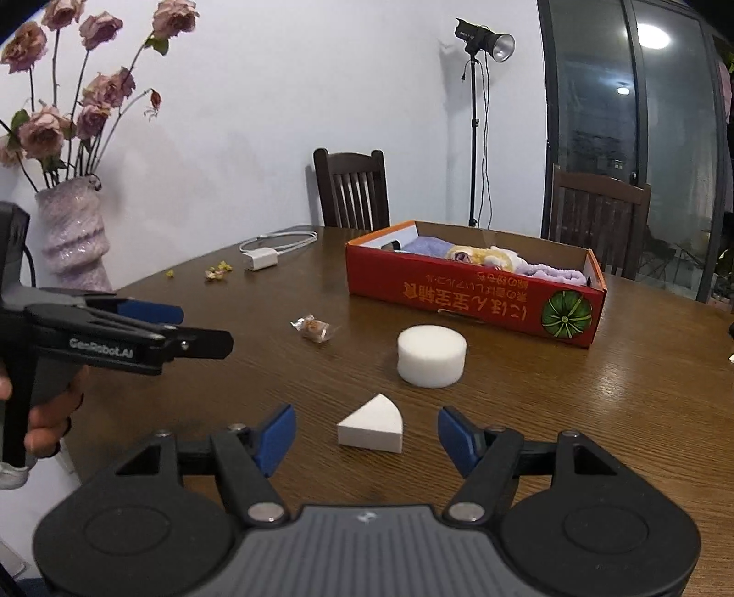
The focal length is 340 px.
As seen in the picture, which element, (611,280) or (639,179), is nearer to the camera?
(611,280)

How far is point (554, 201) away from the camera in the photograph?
1089mm

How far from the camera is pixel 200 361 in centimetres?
32.6

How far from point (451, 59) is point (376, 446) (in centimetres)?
215.3

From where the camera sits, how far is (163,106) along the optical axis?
20.16 inches

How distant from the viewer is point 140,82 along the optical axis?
440 mm

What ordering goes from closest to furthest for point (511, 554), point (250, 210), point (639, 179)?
point (511, 554) < point (250, 210) < point (639, 179)

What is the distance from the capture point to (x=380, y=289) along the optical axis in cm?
43.8

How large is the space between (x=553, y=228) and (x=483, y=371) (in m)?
1.110

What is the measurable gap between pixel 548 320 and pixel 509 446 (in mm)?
300

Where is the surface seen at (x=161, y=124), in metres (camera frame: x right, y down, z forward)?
(-0.443, -0.444, 0.529)

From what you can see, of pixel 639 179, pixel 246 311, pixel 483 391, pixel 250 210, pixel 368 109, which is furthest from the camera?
pixel 639 179

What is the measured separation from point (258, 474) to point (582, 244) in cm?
140.9

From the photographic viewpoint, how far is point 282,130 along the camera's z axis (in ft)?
2.697

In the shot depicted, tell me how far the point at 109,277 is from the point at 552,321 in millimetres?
767

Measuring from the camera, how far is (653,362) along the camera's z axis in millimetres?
291

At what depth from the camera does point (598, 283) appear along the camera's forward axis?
324 millimetres

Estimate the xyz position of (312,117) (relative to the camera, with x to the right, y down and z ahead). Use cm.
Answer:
(-17.4, -66.2, 89.8)

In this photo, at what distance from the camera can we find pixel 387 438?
0.214 meters

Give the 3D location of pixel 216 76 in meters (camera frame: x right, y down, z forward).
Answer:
(-0.364, -0.611, 0.585)

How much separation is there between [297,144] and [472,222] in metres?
1.166

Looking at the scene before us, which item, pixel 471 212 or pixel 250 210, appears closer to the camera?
pixel 250 210
